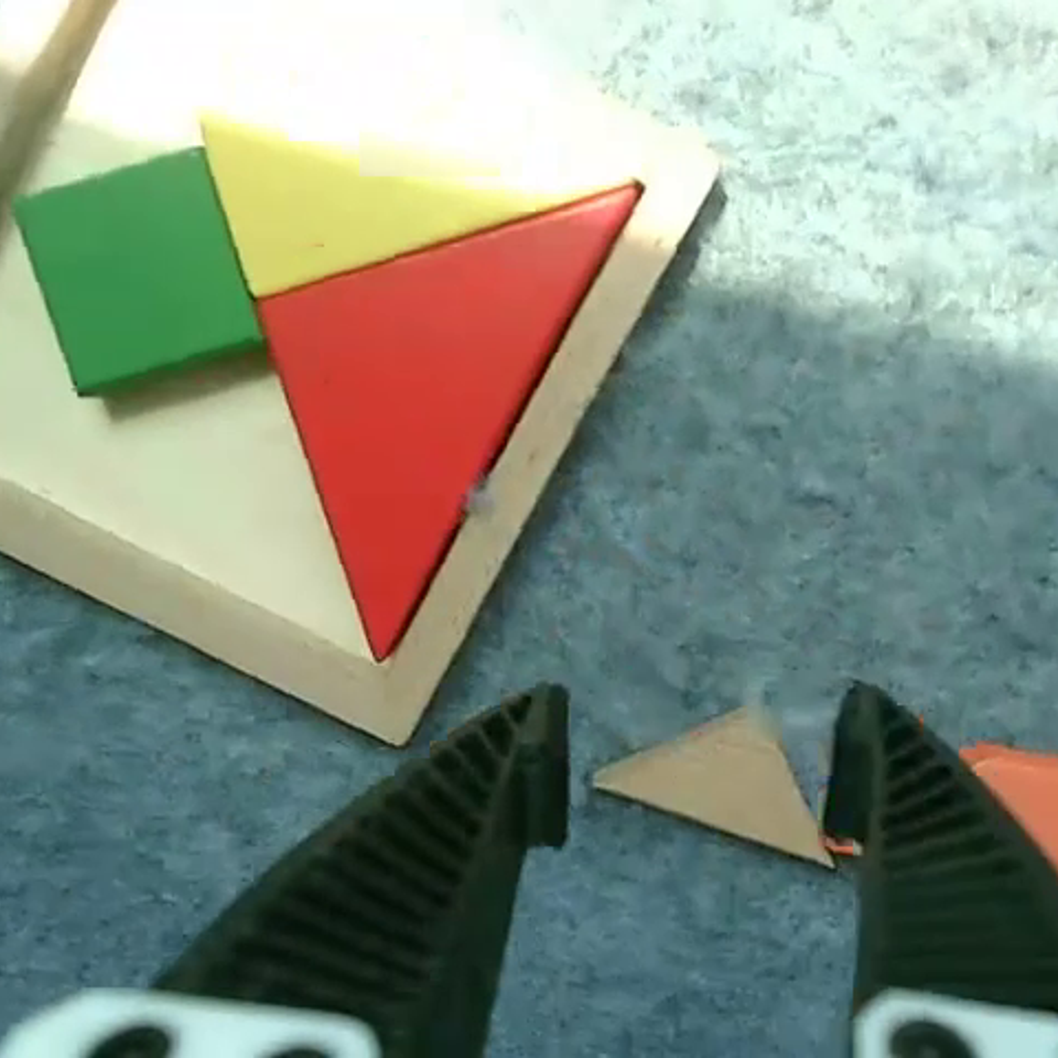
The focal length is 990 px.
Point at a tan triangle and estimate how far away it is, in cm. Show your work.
Location: (721, 776)
Edges: (711, 826), (752, 708)
Size in pixels = sqrt((752 - 711)**2 + (826 - 708)**2) = 125 px
Actual size ~ 2.4 cm
Depth = focal length * actual size / size in pixels = 990 * 2.4 / 125 = 19.0 cm
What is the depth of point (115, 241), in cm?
17.2
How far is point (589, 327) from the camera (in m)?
0.173
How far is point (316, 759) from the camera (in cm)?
19.3
